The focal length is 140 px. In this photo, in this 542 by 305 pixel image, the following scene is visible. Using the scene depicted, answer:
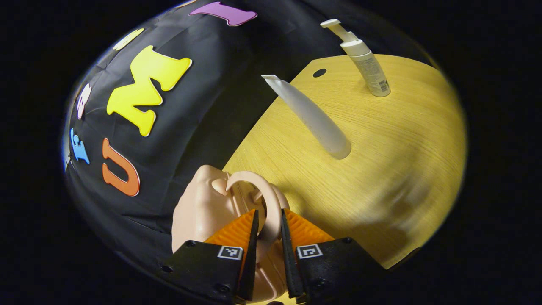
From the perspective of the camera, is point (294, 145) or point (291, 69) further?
point (291, 69)

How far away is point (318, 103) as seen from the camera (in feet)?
0.96

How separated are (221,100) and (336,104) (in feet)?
1.09

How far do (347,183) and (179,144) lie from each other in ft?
1.60

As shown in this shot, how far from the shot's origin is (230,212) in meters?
0.14

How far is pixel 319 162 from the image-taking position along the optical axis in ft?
0.73

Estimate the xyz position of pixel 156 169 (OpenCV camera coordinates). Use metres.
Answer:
(-0.450, 0.070, 0.390)

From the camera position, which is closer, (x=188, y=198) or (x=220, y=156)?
(x=188, y=198)

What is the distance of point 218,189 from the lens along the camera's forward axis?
0.16 m

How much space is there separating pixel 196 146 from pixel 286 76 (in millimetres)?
433

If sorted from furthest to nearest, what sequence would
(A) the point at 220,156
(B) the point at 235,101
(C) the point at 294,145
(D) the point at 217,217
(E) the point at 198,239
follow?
(A) the point at 220,156 > (B) the point at 235,101 > (C) the point at 294,145 > (D) the point at 217,217 > (E) the point at 198,239

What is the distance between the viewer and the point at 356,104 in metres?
0.21

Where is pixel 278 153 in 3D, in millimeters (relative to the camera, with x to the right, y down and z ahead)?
(19, -1, 313)

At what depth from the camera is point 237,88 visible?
14.80 inches

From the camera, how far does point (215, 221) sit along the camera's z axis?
0.12m

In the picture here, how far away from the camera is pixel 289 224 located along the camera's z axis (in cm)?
9.9

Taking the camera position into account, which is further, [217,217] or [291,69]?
[291,69]

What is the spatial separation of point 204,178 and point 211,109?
0.991 ft

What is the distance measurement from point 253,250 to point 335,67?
50.0cm

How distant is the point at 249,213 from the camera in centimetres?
12.4

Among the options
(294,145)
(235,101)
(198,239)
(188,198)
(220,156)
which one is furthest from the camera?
(220,156)

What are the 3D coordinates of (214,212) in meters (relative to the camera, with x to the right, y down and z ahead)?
(-0.061, 0.073, 0.127)

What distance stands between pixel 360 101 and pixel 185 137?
1.654ft
